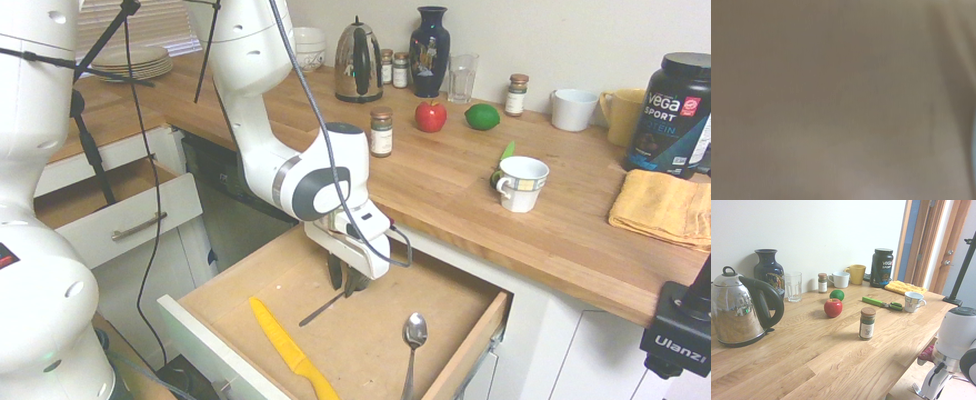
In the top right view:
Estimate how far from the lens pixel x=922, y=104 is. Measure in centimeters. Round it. About 15 centimeters.
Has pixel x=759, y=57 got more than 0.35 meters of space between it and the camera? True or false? False.
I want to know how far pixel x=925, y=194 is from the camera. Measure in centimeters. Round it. About 16 centimeters.
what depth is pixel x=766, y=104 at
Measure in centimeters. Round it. About 16 centimeters.
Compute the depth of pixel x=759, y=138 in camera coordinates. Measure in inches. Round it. About 6 inches.
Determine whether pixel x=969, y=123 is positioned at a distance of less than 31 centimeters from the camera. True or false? True.
